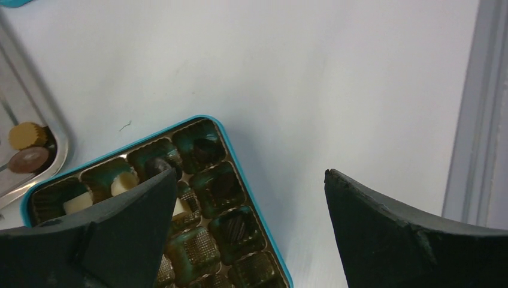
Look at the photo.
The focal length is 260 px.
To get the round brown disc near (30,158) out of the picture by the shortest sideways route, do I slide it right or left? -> left
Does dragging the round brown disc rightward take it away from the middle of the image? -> no
